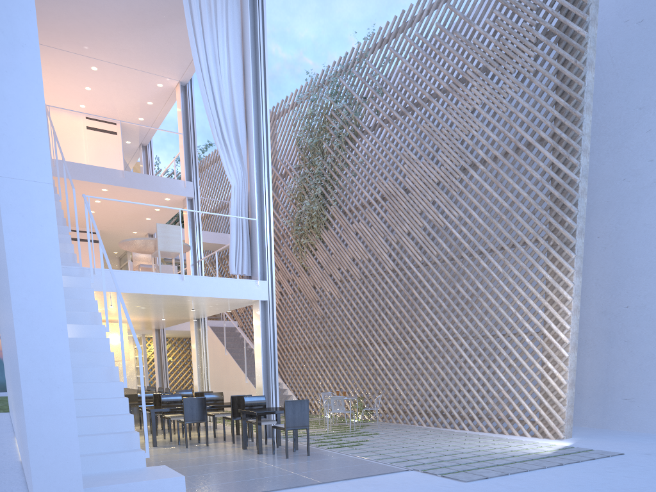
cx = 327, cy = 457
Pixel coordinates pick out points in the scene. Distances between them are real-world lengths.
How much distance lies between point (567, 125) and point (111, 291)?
3.75m

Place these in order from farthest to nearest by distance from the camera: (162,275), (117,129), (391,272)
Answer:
1. (117,129)
2. (391,272)
3. (162,275)

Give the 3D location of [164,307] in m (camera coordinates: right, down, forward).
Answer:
(-1.55, -1.44, 5.02)

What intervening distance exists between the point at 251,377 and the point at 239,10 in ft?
13.4

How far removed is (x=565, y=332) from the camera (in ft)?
14.4

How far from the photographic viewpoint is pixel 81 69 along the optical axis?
548cm

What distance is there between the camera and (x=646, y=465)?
334cm

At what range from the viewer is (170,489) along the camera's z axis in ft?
8.46

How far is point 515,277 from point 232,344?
4597 millimetres

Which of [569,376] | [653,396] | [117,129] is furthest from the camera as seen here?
[117,129]

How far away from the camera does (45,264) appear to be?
2126 millimetres

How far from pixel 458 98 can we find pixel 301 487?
4.20 metres

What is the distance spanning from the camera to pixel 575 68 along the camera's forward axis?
4.07 meters

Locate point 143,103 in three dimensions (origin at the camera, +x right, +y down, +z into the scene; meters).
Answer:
(-2.17, -4.17, 6.20)

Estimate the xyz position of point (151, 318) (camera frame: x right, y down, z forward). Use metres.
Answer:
(-2.03, -1.61, 6.06)

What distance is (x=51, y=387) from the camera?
2.20 m

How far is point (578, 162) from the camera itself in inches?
161

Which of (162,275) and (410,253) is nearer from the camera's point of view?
(162,275)

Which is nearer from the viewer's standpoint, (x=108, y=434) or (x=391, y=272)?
(x=108, y=434)

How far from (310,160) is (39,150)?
519cm

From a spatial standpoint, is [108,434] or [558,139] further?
[558,139]

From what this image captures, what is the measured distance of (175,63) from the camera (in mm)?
5409

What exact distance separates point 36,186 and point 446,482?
235 centimetres
